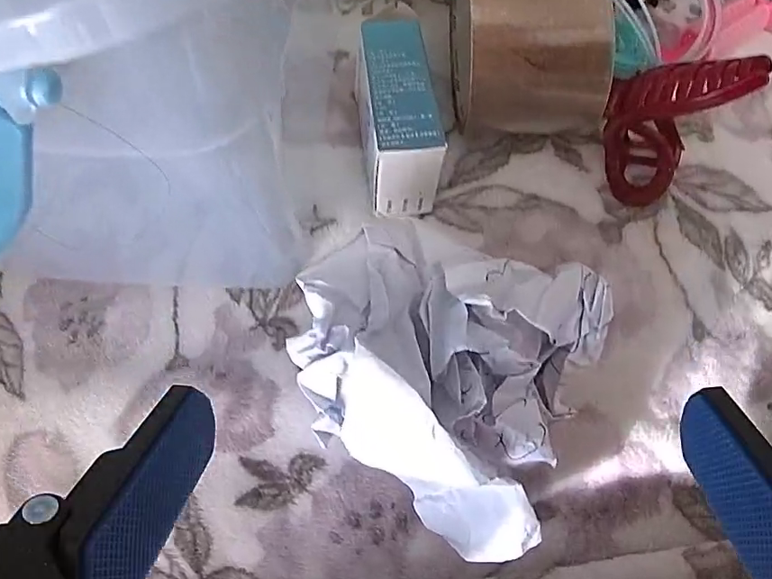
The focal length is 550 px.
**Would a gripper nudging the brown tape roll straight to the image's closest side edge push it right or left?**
Right.

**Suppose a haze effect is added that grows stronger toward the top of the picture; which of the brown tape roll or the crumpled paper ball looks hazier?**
The brown tape roll.

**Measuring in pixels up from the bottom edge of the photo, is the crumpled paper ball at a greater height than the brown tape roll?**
No.

